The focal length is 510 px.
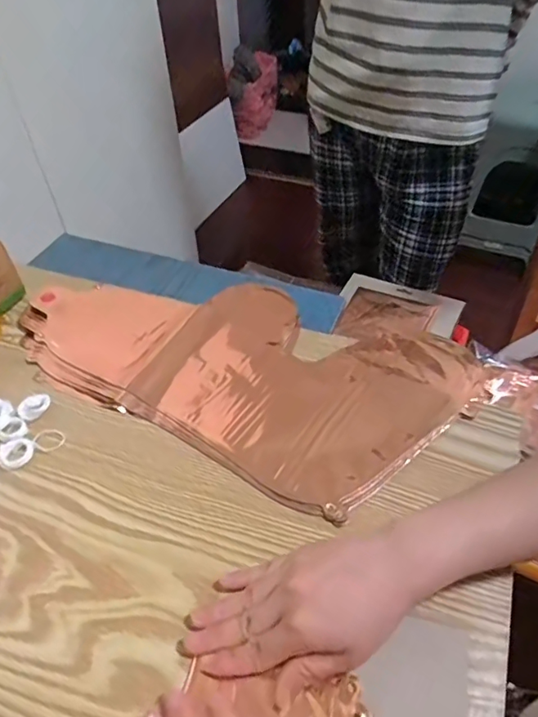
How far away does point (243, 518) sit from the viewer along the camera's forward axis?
39.8 centimetres

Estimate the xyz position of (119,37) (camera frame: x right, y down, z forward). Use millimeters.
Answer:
(-360, -775, 1239)

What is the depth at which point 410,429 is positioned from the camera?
0.450 meters

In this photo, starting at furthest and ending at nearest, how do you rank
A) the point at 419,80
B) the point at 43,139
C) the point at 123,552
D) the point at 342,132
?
the point at 43,139, the point at 342,132, the point at 419,80, the point at 123,552

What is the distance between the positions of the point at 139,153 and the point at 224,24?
52.54 inches

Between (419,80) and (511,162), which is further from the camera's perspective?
(511,162)

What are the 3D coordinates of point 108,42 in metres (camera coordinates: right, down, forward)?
(-0.392, -0.771, 1.254)

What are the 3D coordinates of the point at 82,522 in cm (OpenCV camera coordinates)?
(-14.5, 12.7, 40.0)

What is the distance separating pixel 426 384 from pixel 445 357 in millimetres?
43

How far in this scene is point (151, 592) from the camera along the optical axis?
14.29 inches

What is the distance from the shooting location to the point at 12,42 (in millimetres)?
1257

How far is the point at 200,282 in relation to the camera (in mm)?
679

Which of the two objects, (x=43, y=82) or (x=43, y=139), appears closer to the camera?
(x=43, y=82)

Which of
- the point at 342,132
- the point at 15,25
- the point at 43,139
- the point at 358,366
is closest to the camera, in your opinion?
the point at 358,366

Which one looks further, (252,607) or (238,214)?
(238,214)

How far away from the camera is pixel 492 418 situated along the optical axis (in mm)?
449

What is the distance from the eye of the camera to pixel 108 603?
0.359m

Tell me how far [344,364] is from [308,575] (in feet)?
0.753

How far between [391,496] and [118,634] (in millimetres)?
219

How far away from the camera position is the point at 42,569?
376 millimetres

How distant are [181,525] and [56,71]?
134.1cm

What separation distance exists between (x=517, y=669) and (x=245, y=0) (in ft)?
9.017

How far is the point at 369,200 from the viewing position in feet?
3.476
